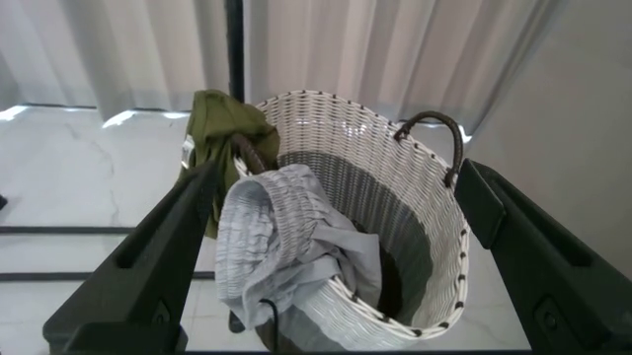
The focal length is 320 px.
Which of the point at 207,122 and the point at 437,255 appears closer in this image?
the point at 207,122

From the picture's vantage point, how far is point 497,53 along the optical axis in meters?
1.229

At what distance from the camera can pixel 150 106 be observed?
1.309 meters

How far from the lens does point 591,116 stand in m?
0.850

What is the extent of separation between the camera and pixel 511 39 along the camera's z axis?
1188 mm

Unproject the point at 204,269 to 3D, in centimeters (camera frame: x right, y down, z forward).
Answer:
(-28.7, 24.3, 83.9)

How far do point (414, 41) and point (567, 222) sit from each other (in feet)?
2.517

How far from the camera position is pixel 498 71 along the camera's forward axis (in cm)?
127.0

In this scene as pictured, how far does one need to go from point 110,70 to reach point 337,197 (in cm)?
101.3

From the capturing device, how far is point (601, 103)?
827 millimetres

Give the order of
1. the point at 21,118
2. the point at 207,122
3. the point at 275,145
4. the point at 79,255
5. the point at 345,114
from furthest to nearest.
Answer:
the point at 21,118, the point at 79,255, the point at 345,114, the point at 275,145, the point at 207,122

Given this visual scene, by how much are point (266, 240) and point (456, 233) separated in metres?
0.267

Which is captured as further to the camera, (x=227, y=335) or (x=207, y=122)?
(x=227, y=335)

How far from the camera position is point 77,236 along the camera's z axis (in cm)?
87.2

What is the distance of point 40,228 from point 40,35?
707 millimetres

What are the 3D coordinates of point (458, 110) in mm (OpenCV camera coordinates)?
(646, -299, 1412)

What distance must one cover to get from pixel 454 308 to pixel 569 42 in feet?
3.265

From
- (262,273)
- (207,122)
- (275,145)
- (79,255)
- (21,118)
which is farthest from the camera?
(21,118)

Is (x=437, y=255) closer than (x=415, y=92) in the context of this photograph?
Yes

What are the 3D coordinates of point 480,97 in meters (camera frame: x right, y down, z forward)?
(0.712, -0.345, 1.350)

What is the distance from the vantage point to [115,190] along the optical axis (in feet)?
3.311

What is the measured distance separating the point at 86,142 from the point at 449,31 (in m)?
1.404

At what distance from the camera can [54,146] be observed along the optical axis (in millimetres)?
1128
